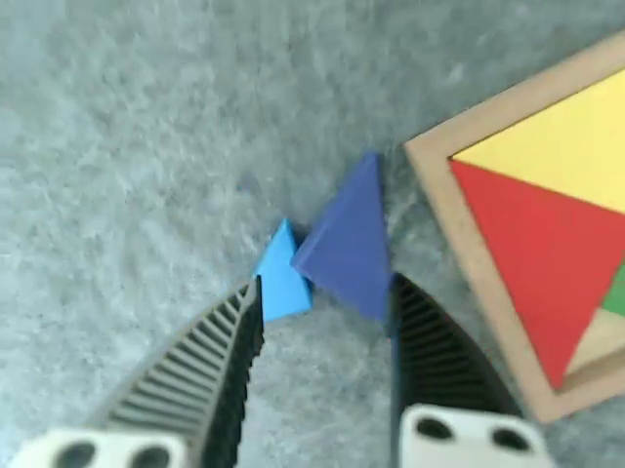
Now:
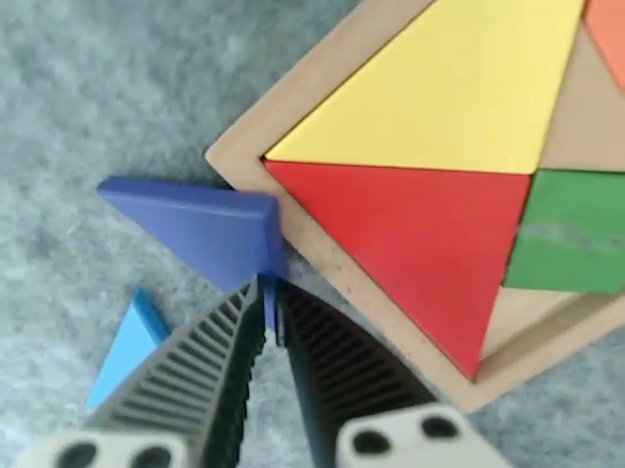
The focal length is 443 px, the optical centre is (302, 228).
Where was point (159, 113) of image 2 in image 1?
[376, 109]
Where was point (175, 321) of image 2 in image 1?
[319, 281]
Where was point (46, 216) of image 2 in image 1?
[256, 166]
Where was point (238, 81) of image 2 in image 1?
[442, 100]
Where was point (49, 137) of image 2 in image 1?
[287, 106]
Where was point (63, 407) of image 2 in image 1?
hidden
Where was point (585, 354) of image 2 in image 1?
out of view
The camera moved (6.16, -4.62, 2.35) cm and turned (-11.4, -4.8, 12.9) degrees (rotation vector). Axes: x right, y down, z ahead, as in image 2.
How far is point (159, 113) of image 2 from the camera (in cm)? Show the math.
In image 1: (376, 109)
Lens distortion: small
With the camera's turn undone = (376, 109) rotated by (11.4, 4.8, -12.9) degrees = (380, -14)
Parallax in x = 380 − 159 = 221 px
Pixels from centre = 380 − 302 = 78 px
Depth = (focal length × move right − pixels from centre × move ahead) / parallax = (443 × 6.16 − 78 × 2.35) / 221 = (2728.88 − 183.3) / 221 = 2545.58 / 221 = 11.5 cm
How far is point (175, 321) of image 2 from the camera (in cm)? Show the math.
In image 1: (319, 281)
Lens distortion: small
With the camera's turn undone = (319, 281) rotated by (11.4, 4.8, -12.9) degrees = (358, 184)
Parallax in x = 358 − 175 = 183 px
Pixels from centre = 358 − 302 = 56 px
Depth = (focal length × move right − pixels from centre × move ahead) / parallax = (443 × 6.16 − 56 × 2.35) / 183 = (2728.88 − 131.6) / 183 = 2597.28 / 183 = 14.2 cm
